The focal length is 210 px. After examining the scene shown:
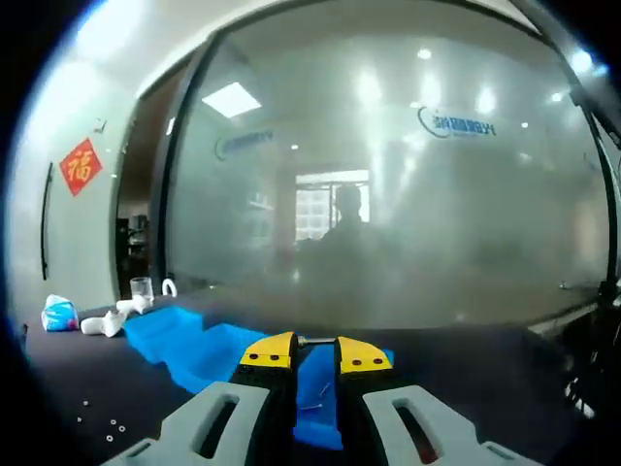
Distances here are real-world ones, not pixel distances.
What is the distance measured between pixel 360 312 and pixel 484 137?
1.875 feet

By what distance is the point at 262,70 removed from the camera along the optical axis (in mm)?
546

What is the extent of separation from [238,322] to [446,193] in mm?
600

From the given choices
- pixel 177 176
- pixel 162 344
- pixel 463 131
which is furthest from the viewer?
pixel 177 176

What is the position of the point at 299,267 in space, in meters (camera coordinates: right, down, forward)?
(-0.055, 0.070, 0.518)

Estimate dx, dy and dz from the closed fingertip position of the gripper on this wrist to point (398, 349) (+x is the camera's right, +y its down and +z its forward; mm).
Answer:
(138, 159, 211)

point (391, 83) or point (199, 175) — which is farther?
point (199, 175)

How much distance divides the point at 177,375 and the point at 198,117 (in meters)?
0.896

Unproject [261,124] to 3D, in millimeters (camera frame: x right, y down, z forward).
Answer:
(-183, -353, 543)

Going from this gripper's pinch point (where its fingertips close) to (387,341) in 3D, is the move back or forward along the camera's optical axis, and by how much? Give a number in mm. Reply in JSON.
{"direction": "forward", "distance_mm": 255}

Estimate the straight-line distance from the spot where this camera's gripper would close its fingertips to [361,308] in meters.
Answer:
0.376

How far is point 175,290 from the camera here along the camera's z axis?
0.617 meters

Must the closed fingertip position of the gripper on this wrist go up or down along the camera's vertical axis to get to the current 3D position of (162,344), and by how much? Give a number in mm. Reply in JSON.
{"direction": "down", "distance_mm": 129}

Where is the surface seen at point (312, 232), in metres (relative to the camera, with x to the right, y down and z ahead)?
(-0.020, -0.018, 0.505)

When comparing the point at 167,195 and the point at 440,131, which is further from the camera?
the point at 167,195

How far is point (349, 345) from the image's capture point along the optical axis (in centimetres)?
8.9

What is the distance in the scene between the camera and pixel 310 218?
1.658 feet

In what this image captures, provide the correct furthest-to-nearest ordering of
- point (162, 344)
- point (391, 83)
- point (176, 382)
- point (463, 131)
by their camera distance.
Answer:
point (391, 83)
point (463, 131)
point (162, 344)
point (176, 382)

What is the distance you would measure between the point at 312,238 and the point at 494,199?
0.480 m

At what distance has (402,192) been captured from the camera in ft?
1.446

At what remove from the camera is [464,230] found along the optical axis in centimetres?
40.0

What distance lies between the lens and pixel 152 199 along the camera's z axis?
653 millimetres

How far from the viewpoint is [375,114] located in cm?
44.7

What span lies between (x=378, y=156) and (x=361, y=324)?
41.3 cm

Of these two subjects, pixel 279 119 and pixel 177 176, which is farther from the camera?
pixel 177 176

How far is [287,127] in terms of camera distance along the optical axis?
517 millimetres

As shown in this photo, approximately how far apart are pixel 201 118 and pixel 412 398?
960 millimetres
